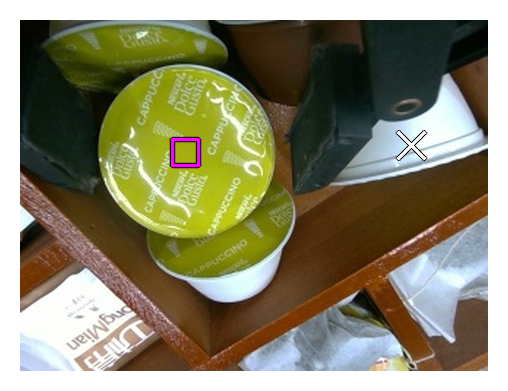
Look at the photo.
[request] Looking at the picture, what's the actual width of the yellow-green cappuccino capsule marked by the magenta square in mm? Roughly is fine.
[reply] 48 millimetres
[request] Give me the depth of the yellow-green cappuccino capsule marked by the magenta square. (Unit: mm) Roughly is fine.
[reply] 93 millimetres
